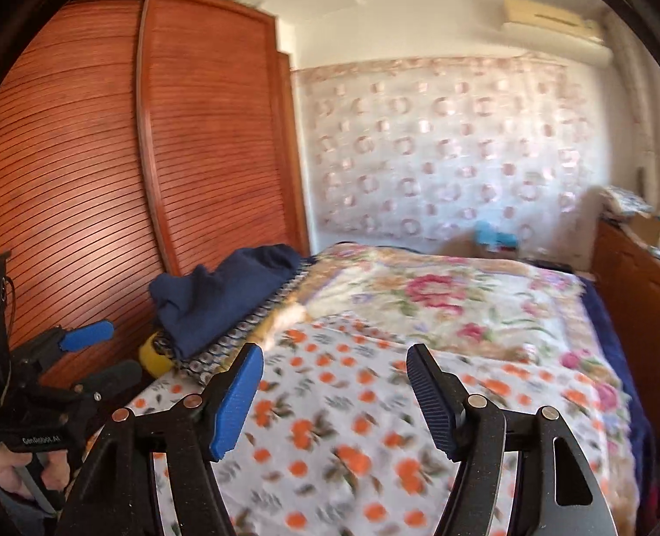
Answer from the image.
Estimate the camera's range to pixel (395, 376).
30.3cm
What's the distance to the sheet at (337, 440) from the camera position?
22.8cm
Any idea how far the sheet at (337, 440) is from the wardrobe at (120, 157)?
92.5cm
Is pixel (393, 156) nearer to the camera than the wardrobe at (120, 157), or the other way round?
The wardrobe at (120, 157)
